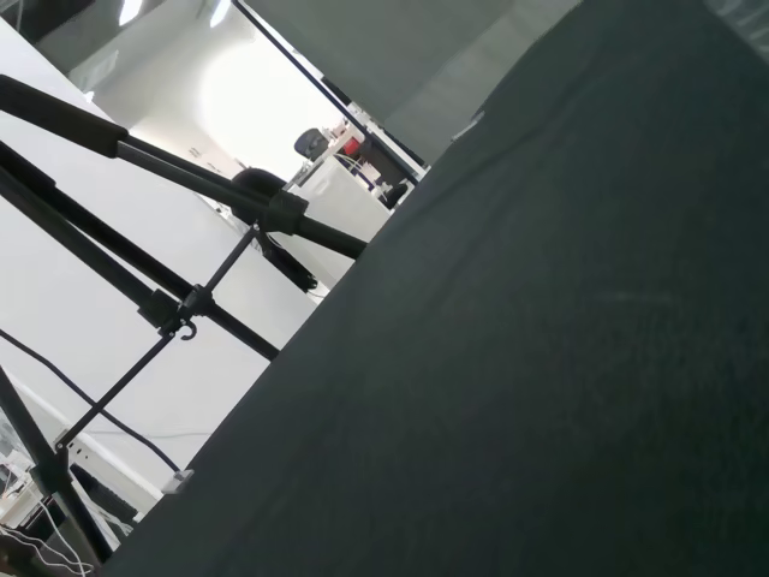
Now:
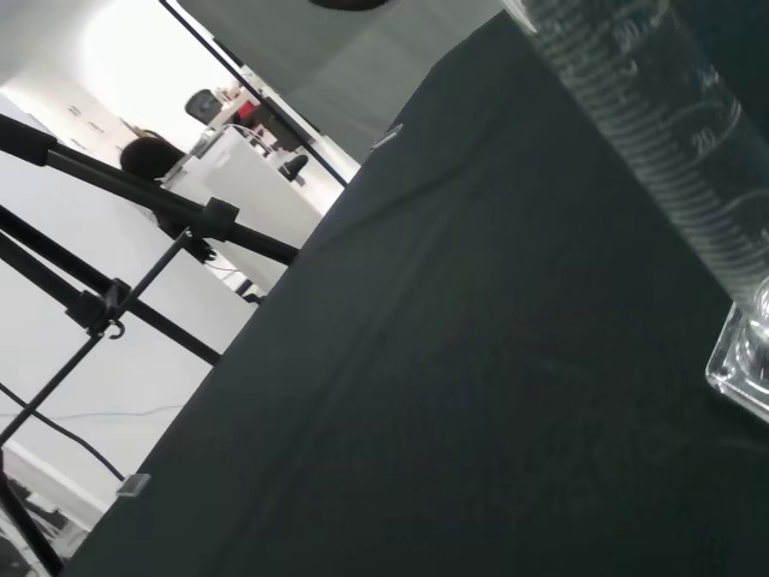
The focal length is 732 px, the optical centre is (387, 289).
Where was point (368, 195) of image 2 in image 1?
[442, 178]
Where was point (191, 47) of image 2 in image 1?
[302, 88]
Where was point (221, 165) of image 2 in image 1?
[321, 192]
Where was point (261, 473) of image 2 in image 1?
[291, 460]
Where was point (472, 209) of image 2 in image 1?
[548, 163]
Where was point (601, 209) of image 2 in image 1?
[702, 124]
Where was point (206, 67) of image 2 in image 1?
[315, 107]
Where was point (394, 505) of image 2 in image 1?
[420, 484]
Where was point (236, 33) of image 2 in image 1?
[335, 60]
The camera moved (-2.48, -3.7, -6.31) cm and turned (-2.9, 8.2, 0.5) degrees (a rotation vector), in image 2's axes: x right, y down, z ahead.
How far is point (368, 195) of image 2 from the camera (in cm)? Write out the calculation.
Same point in image 1: (442, 178)
Lens distortion: small
Corrected for the turn = (442, 178) rotated by (2.9, -8.2, -0.5) degrees = (336, 140)
Shift in y = 140 - 195 = -55 px
Pixels from centre = 140 - 289 = -149 px
Depth = (focal length × move down - pixels from centre × move ahead) / shift = (732 × (-3.7) - (-149) × (-6.31)) / (-55) = (-2708.4 - 940.19) / (-55) = -3648.59 / (-55) = 66.3 cm
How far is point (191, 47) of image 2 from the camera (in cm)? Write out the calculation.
Same point in image 1: (302, 88)
Lens distortion: small
Corrected for the turn = (302, 88) rotated by (2.9, -8.2, -0.5) degrees = (189, 42)
Shift in y = 42 - 47 = -5 px, too small to triangulate
Depth by eye ≈ 786.8 cm
